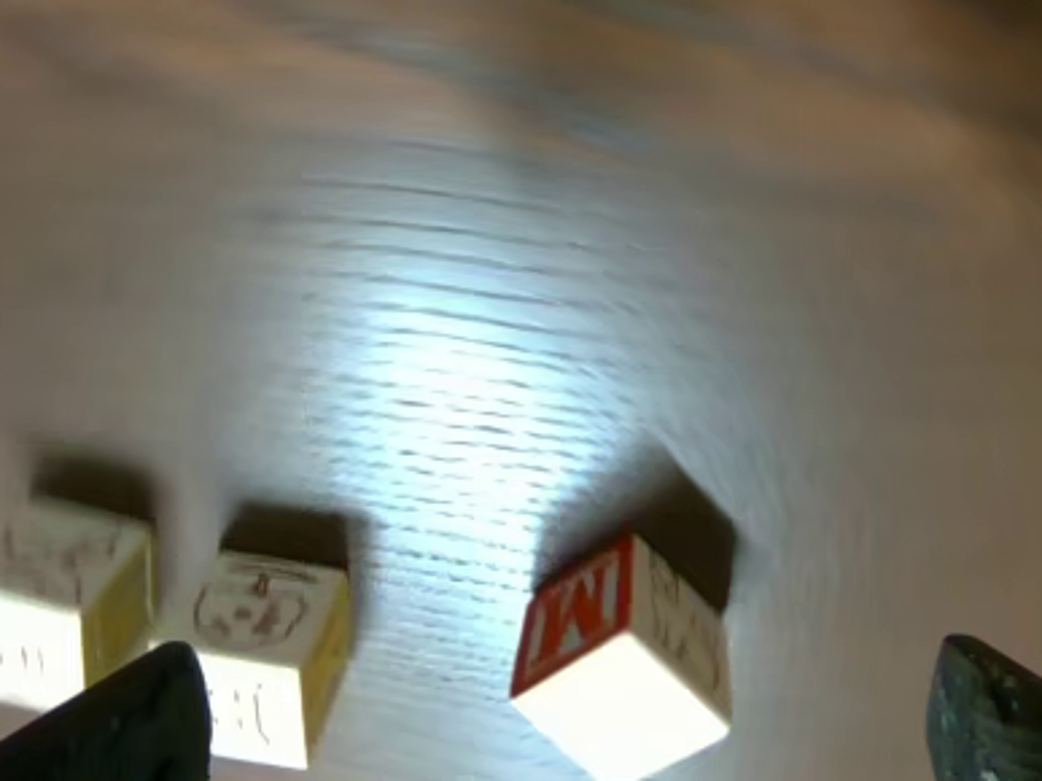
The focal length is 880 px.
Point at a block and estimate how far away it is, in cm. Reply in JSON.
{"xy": [623, 693], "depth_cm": 16.0}
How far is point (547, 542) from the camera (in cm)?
18.4
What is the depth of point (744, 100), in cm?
14.1
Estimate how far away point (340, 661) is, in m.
0.196
